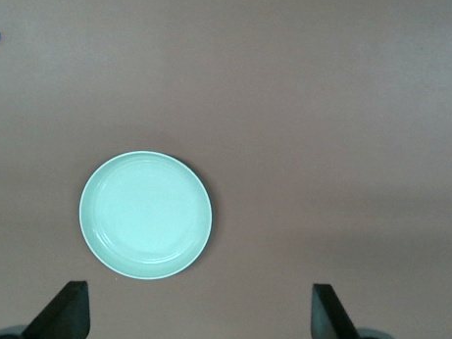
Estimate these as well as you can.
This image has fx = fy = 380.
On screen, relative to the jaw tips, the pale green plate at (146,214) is higher.
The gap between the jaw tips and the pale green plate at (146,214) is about 43.9 centimeters.
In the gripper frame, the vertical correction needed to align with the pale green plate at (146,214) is 8.1 centimeters down.
